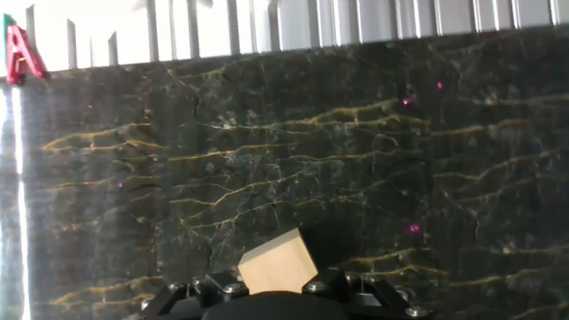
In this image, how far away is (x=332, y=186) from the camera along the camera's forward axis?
0.417 meters

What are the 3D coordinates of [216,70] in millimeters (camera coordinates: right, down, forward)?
(-66, -86, 420)

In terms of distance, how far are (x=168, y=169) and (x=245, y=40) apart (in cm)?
14.5

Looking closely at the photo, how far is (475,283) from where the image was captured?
0.414 meters

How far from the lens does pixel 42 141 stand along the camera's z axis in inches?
16.32

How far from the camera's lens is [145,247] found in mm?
412

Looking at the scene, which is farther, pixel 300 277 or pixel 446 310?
pixel 446 310

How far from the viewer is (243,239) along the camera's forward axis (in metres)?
0.414

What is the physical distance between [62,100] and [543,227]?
47.4 cm

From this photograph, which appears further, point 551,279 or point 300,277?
point 551,279

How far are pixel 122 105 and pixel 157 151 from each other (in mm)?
56

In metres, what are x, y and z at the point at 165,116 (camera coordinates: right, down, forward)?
(-0.115, -0.042, 0.417)

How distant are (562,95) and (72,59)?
0.473 meters

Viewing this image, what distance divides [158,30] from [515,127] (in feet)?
1.171

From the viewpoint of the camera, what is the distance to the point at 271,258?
0.355 meters

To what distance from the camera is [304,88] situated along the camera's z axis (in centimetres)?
42.0

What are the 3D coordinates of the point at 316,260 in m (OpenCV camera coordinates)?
(0.030, 0.096, 0.414)

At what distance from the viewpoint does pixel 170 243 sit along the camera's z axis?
413 mm

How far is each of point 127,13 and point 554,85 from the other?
418 mm

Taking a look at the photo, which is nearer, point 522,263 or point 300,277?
point 300,277

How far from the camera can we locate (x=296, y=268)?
1.161 feet
